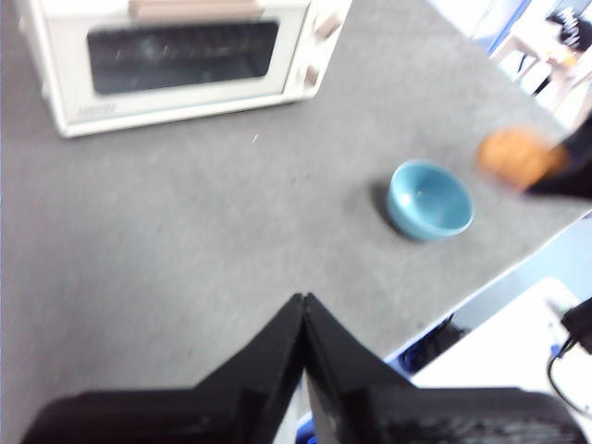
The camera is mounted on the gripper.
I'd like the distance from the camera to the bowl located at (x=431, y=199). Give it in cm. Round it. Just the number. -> 62
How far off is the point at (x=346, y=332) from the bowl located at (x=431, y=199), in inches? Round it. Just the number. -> 22
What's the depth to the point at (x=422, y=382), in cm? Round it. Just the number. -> 48
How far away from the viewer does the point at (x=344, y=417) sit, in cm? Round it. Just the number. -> 7
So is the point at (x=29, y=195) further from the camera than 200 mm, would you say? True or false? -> true
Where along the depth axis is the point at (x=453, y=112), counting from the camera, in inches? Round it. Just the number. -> 31
